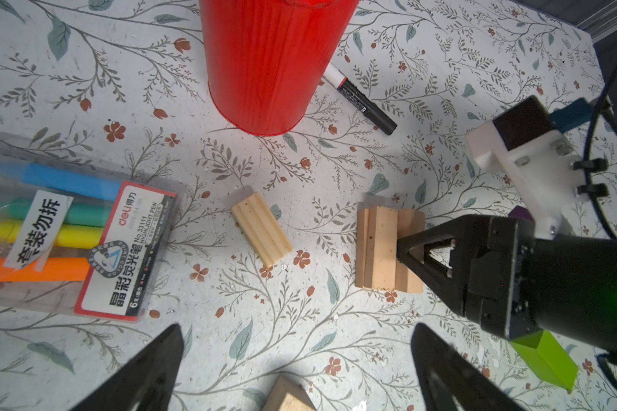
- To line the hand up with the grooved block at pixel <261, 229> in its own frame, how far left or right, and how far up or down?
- left 1.2 in, down 0.9 in
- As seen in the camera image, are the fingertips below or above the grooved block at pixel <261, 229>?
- below
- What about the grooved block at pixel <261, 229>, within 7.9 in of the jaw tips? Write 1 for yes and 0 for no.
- 1
